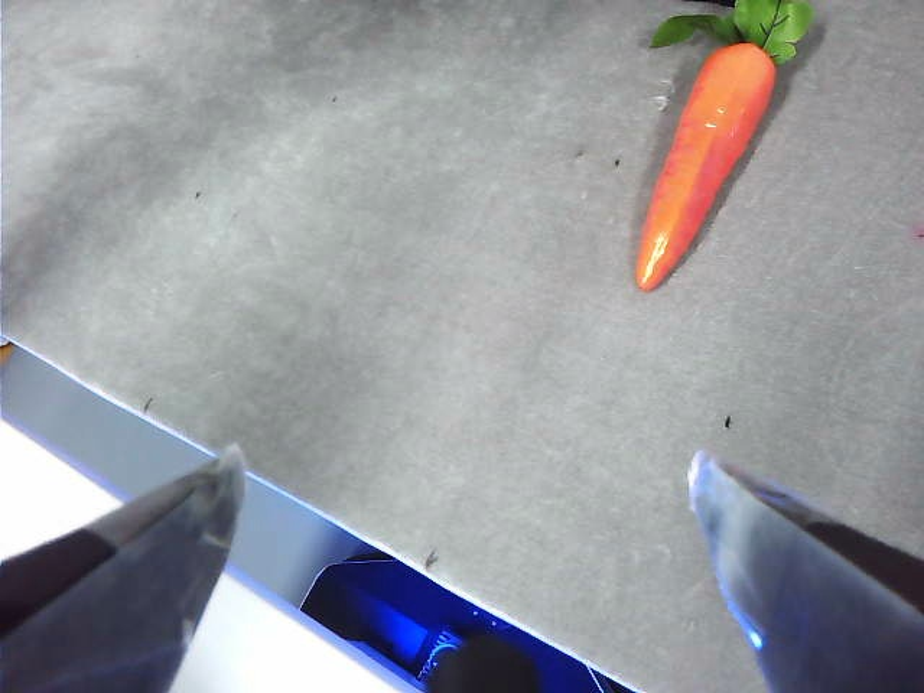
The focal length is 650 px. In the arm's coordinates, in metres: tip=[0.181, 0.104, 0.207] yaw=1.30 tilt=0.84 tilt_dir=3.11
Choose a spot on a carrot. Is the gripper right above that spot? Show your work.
Carrot: pixel (732, 87)
Spot straight below the gripper: (577, 573)
Error right in the image ≈ 0.099 m
Error up in the image ≈ 0.232 m
Image right, in the arm's axes = (cos(yaw), sin(yaw)) = (cos(1.30), sin(1.30)) = (0.267, 0.964)
Image up, in the arm's axes = (-sin(yaw), cos(yaw)) = (-0.964, 0.267)
Move = error right · image right + error up · image up = 0.099 · (0.267, 0.964) + 0.232 · (-0.964, 0.267) = (-0.197, 0.157) m
New position = tip + move = (0.181, 0.104) + (-0.197, 0.157) = (-0.016, 0.261) m
Length of the move = √((-0.197)² + 0.157²) = 0.252 m
Lined up (within 0.02 m)? 0.252 ≥ 0.02, so no
